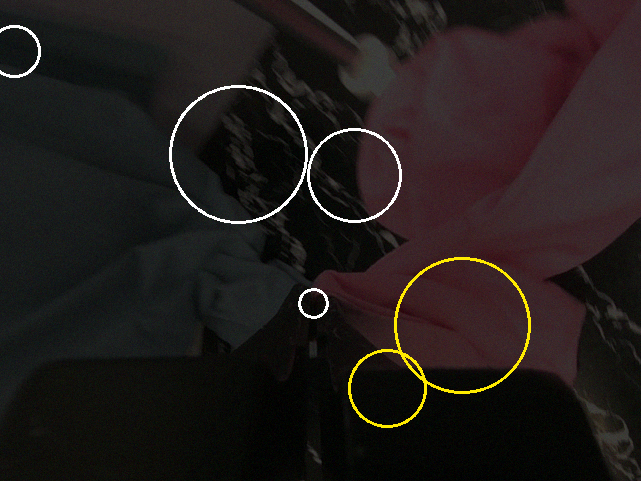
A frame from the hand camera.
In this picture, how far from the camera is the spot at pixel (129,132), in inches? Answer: 17.0 inches.
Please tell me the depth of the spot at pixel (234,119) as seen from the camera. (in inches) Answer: 22.4 inches.
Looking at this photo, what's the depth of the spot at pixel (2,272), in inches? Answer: 13.5 inches.
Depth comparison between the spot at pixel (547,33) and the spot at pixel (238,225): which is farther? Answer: The spot at pixel (238,225).
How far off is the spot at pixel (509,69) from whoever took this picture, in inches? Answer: 11.8 inches.
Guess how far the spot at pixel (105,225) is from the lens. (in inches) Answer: 17.0 inches.
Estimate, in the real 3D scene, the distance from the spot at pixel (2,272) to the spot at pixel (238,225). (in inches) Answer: 9.6 inches.
